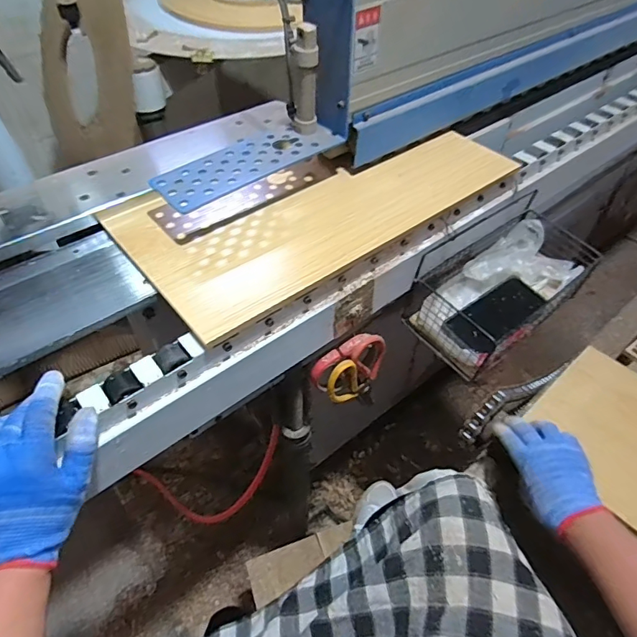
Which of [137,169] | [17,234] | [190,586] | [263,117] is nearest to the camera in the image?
[17,234]

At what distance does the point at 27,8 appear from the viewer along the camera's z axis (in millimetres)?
1643

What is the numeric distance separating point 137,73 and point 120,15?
103mm

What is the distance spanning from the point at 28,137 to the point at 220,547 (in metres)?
1.719

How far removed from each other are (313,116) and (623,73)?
831 mm

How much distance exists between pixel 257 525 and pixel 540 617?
2.924 feet

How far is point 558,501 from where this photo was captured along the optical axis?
514mm

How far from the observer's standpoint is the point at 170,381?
43.8 centimetres

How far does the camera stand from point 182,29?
3.414ft

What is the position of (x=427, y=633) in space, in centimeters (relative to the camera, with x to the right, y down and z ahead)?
(10.5, 30.4, 45.8)

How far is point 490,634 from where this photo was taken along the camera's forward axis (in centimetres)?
43.6

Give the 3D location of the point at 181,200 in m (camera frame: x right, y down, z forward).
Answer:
(-0.146, -0.125, 0.506)

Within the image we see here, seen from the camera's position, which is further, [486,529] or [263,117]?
[263,117]

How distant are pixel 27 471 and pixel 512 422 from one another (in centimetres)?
53.8

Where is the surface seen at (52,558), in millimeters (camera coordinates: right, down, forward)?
(-201, 181, 360)

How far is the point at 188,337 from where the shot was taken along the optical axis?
0.455 meters

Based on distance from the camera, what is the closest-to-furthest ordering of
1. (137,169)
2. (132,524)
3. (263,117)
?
1. (137,169)
2. (263,117)
3. (132,524)

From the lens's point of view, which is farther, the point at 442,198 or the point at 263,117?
the point at 263,117

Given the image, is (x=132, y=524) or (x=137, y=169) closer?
(x=137, y=169)

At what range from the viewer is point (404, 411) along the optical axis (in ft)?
4.703

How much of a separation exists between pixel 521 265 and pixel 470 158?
18.8 cm

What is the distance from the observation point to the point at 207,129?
67.4 centimetres

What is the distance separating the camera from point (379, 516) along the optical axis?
0.599 metres
